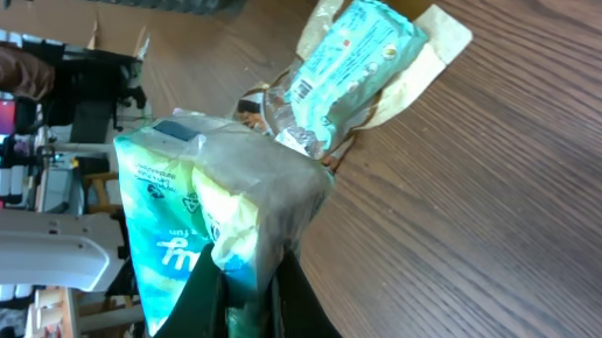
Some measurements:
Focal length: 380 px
Where along the depth axis is the barcode, counting from the camera (centimeters)? -> Somewhere near 33.3 centimetres.
How wide must the gripper open to fit around the teal wipes packet near (372, 42) (centimeters)? -> My estimate is 6.4 centimetres.
Please, the length of the teal wipes packet near (372, 42) (centimeters)? -> I'd put the teal wipes packet near (372, 42) at 12.4 centimetres.
